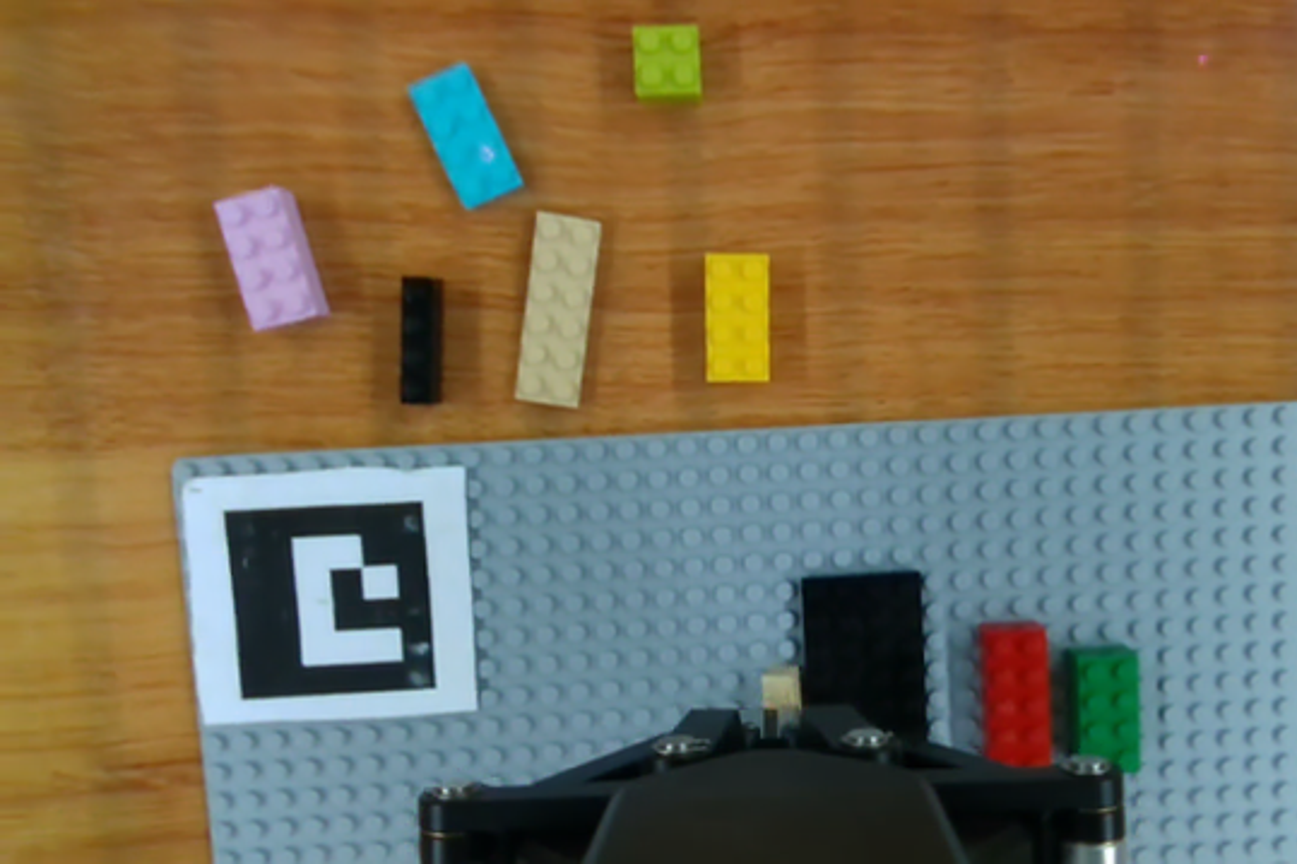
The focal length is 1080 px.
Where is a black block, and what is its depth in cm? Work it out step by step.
Pixel: (862, 612)
Edge pixels: (804, 660), (921, 656)
Size in pixels = √((921 − 804)² + (660 − 656)²) = 117 px
True size ≈ 3.1 cm
Distance = focal length × true size / size in pixels = 1080 × 3.1 / 117 = 28.6 cm
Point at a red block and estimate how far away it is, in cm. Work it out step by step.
Pixel: (1014, 643)
Edge pixels: (982, 695), (1050, 695)
Size in pixels = 1050 − 982 = 68 px
True size ≈ 1.8 cm
Distance = focal length × true size / size in pixels = 1080 × 1.8 / 68 = 28.6 cm
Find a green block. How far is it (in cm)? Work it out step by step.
Pixel: (665, 44)
Edge pixels: (637, 66), (699, 63)
Size in pixels = √((699 − 637)² + (66 − 63)²) = 62 px
True size ≈ 1.5 cm
Distance = focal length × true size / size in pixels = 1080 × 1.5 / 62 = 26.1 cm
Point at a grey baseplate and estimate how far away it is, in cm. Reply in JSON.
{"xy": [1141, 528], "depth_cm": 29.3}
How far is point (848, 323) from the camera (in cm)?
28.5
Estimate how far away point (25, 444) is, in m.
0.28
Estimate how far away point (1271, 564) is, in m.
0.30
